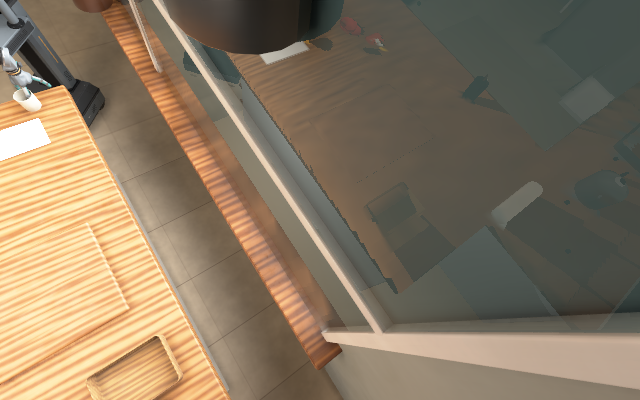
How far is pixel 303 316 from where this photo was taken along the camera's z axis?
1.459m

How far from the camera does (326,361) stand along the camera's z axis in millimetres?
1404

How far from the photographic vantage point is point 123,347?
54.62 inches

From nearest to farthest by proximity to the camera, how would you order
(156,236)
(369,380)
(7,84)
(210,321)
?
(369,380) → (210,321) → (156,236) → (7,84)

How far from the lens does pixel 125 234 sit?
1.569 meters

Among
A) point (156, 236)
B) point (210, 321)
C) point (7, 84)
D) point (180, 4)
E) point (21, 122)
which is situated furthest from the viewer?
point (7, 84)

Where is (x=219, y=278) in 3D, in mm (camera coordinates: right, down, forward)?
(-784, 612, 2437)

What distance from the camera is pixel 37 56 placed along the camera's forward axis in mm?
2229

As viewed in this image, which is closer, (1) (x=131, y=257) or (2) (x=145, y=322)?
(2) (x=145, y=322)

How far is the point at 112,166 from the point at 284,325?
1.938 m

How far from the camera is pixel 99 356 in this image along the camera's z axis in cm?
135.9

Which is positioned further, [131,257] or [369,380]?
[131,257]

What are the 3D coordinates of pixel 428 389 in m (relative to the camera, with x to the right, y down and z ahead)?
(0.267, 0.466, 0.769)

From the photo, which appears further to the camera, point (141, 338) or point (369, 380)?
point (141, 338)

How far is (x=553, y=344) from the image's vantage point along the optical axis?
12.27 inches

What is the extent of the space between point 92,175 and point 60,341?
805 millimetres

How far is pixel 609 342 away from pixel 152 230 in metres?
2.726

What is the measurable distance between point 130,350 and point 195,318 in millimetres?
1015

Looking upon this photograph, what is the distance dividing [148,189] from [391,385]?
7.856 ft

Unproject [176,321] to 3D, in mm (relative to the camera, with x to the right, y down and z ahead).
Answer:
(-672, 569, 1463)

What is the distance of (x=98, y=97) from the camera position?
2692mm

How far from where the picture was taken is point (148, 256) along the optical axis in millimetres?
1549

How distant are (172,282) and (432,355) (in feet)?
7.301
